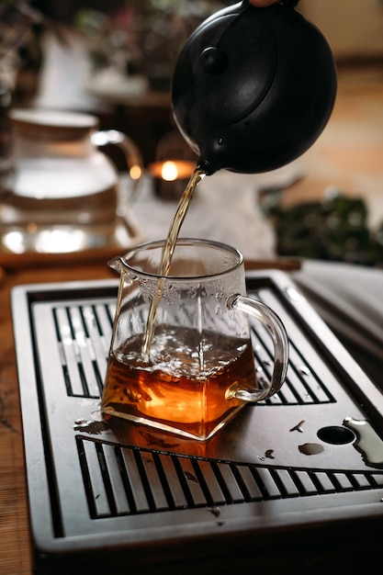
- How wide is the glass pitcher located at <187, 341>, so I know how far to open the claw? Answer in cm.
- 9.1 centimeters
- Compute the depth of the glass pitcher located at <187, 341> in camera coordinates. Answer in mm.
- 660 millimeters
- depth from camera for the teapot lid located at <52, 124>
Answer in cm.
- 107.8 centimeters
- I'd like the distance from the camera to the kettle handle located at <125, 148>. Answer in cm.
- 108.7 centimeters
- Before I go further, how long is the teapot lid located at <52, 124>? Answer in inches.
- 2.9 inches
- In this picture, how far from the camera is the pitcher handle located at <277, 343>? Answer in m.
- 0.635 meters
